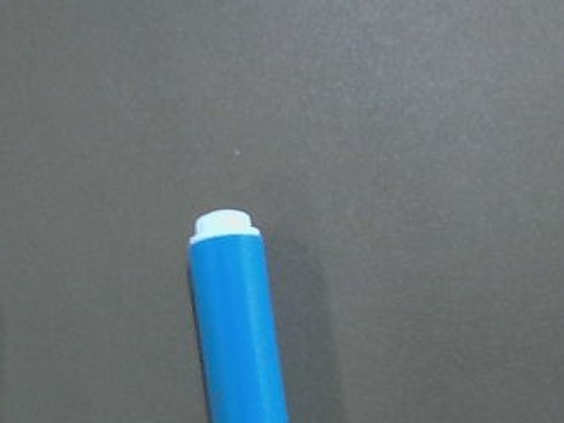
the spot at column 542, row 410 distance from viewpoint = 169 mm
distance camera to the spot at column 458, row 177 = 179 mm
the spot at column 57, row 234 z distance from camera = 180 mm
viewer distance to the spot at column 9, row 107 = 186 mm
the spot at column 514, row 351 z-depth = 171 mm
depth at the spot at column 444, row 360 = 171 mm
